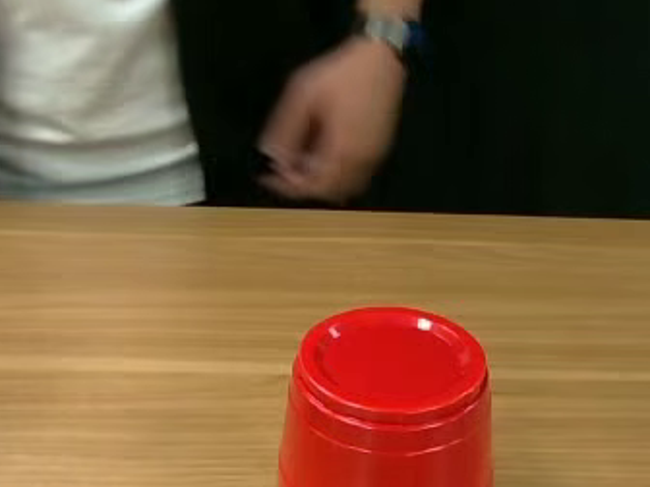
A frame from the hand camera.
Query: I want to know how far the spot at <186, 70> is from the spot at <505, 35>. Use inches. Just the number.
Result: 11.2
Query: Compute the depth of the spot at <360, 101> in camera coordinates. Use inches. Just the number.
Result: 21.9
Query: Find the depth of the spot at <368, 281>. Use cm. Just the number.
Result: 52.7
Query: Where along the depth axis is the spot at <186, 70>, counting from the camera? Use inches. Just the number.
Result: 24.9
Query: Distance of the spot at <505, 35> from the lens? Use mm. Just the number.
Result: 670
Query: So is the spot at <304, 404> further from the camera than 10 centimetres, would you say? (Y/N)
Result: Y.
